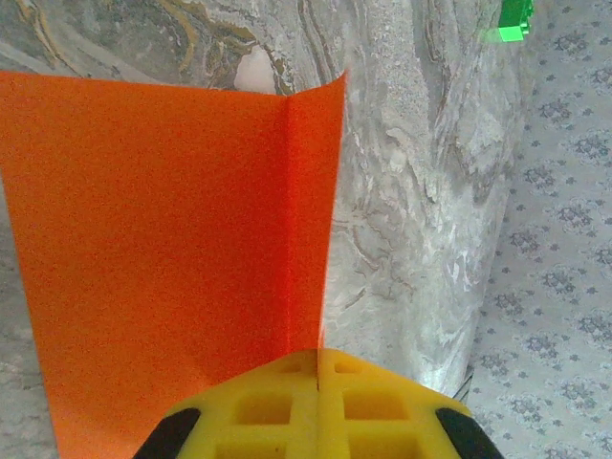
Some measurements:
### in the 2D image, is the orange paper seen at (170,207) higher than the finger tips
Yes.

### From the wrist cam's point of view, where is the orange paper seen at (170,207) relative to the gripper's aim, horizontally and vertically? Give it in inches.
Move 1.7 in to the left and 1.2 in up to align with the orange paper seen at (170,207).

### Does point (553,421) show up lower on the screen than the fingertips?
Yes.

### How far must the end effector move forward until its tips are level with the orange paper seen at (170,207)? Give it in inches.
Roughly 1.2 in ahead of the tips.

